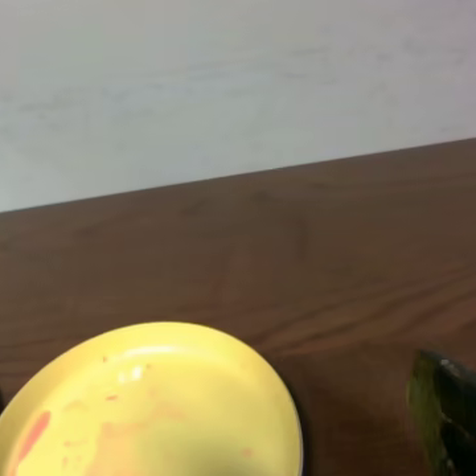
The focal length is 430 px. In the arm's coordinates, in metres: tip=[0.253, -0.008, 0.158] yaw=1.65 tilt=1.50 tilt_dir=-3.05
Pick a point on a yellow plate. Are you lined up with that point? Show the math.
Yellow plate: pixel (159, 402)
Going straight down, the gripper lands: below the picture
Error right in the picture: about -0.044 m
Error up in the picture: about 0.140 m
Picture right, in the arm's axes = (cos(yaw), sin(yaw)) = (cos(1.65), sin(1.65)) = (-0.079, 0.997)
Picture up, in the arm's axes = (-sin(yaw), cos(yaw)) = (-0.997, -0.079)
Move = error right * picture right + error up * picture up = -0.044 * (-0.079, 0.997) + 0.140 * (-0.997, -0.079) = (-0.136, -0.055) m
New position = tip + move = (0.253, -0.008) + (-0.136, -0.055) = (0.117, -0.063) m
Distance to move = sqrt((-0.136)^2 + (-0.055)^2) = 0.147 m
Lined up (within 0.02 m)? 0.147 >= 0.02, so no
